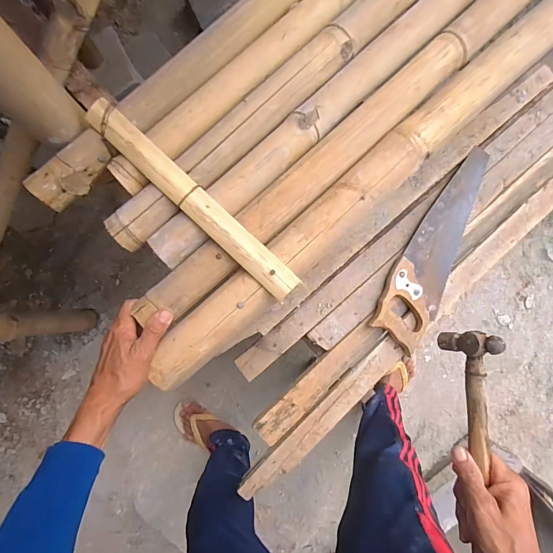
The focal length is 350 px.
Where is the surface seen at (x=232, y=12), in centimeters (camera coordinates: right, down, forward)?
(-5.7, -34.2, 45.3)

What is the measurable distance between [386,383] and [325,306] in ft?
1.528

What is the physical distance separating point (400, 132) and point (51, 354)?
1.230 meters

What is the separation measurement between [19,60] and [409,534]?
802 mm

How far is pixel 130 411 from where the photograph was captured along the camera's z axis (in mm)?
1069

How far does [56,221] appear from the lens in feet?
3.985

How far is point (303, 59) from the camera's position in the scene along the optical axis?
451 millimetres

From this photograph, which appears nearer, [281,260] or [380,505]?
[281,260]

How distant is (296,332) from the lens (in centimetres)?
74.6

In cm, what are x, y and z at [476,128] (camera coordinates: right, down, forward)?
(45.0, -33.2, 78.3)

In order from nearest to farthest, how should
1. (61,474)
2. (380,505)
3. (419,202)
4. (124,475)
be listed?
(61,474) → (380,505) → (419,202) → (124,475)

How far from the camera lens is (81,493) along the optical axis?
0.356 m

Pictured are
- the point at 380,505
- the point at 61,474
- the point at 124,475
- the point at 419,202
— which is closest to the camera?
the point at 61,474

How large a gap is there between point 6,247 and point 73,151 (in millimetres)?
1053

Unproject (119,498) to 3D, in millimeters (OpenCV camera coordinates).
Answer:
(-519, 733, 1150)

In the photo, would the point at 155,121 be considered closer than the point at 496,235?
Yes

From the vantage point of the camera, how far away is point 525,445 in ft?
4.037

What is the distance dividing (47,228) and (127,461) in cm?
82.5

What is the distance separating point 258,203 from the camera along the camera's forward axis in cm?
44.4

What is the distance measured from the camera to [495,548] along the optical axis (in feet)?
1.135

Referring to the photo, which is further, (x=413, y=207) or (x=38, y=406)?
(x=38, y=406)

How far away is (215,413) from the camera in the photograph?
111.8 centimetres

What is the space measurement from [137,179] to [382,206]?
50.7cm
